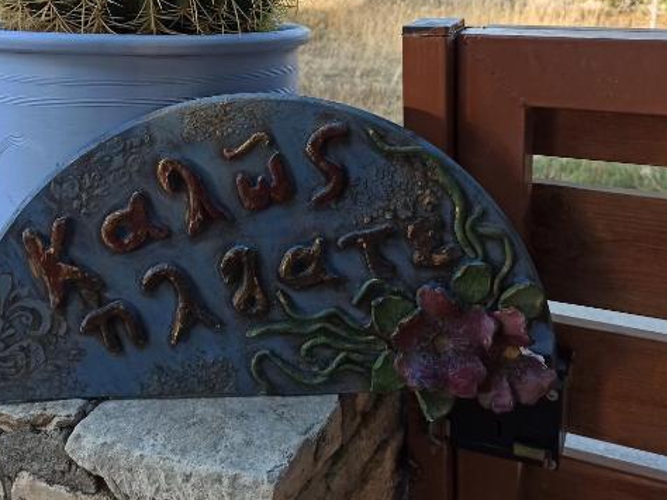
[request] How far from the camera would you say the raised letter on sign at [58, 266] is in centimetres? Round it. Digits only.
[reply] 73
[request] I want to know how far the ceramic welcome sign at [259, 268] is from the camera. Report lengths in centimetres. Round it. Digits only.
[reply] 74
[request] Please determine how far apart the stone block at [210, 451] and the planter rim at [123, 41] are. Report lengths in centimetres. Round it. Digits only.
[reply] 30
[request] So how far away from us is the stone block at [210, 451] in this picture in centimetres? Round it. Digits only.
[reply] 69
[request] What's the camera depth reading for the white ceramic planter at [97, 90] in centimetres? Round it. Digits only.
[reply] 77
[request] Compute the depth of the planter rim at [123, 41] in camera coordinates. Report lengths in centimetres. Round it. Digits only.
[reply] 75
